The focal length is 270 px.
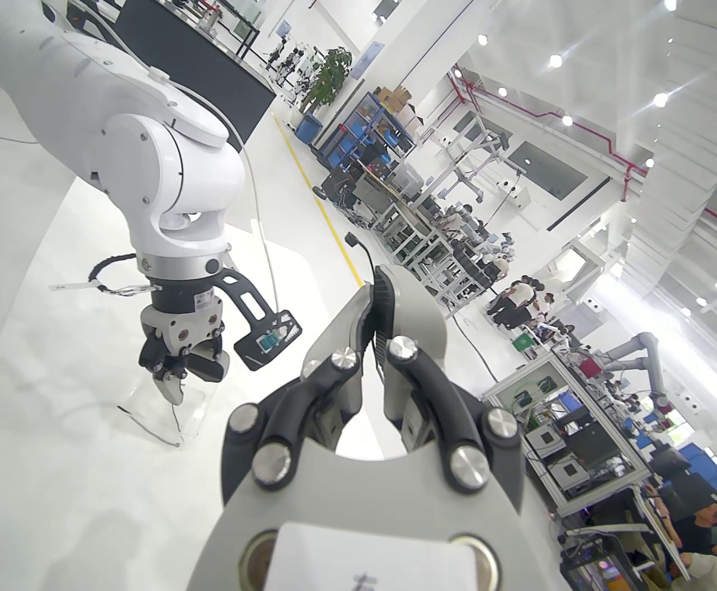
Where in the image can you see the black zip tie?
(353,239)

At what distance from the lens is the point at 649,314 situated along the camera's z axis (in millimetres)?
4868

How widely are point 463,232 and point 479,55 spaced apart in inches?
162.17

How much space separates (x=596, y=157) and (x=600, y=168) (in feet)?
0.760

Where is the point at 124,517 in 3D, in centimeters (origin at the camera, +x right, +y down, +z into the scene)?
(-25.2, 25.2, 24.3)

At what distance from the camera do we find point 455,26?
4.320 meters

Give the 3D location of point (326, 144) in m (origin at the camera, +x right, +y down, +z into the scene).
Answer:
(-0.678, -2.679, 5.192)

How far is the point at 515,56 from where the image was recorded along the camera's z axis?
4759mm

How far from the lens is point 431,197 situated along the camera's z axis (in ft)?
16.736

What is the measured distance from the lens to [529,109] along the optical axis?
18.370 ft

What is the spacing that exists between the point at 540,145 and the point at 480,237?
322.4 cm

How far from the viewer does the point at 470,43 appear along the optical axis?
447.4cm

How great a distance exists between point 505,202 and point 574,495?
5468mm

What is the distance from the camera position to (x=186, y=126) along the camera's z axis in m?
0.201

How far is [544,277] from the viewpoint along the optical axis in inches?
225.32

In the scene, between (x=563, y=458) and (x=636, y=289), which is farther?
(x=636, y=289)

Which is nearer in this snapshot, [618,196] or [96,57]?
[96,57]

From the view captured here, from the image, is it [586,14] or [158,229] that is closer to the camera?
[158,229]
